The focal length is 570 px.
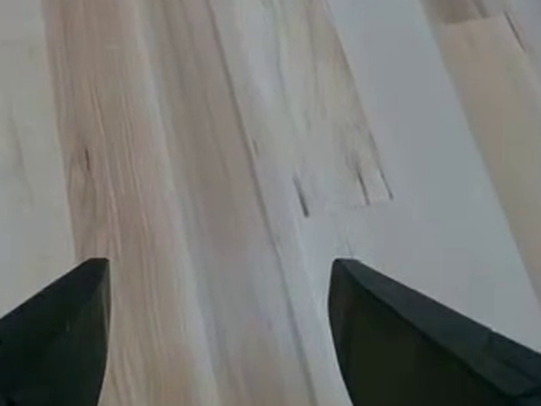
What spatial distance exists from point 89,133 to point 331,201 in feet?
0.343

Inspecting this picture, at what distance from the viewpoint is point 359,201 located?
24.2 centimetres

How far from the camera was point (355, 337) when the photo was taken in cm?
9.6

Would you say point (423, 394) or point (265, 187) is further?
point (265, 187)

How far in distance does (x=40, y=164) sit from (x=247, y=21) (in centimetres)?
11.5

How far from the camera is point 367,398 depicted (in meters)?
0.094

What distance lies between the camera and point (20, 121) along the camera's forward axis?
0.736 feet

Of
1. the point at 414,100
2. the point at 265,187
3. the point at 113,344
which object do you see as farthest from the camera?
the point at 414,100

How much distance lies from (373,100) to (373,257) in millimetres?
71

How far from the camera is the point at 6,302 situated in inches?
7.89

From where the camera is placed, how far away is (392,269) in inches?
9.26

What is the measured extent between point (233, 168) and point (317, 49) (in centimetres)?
7.1

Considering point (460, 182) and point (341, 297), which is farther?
point (460, 182)

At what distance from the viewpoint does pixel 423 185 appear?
0.250 metres

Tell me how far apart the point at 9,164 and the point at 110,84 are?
5.6 cm

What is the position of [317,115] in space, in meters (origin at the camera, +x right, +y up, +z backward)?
(0.019, 0.038, -0.252)

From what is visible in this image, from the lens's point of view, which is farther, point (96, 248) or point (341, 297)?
point (96, 248)

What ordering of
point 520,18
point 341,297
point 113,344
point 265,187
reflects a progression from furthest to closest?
point 520,18
point 265,187
point 113,344
point 341,297

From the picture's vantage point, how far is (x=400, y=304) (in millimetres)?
89

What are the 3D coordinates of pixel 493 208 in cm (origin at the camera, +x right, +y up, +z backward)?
(9.0, -0.2, -25.3)

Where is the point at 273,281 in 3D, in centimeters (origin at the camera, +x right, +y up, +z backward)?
(0.0, -3.0, -22.4)

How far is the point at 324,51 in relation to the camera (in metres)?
0.263

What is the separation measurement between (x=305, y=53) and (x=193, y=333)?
135mm
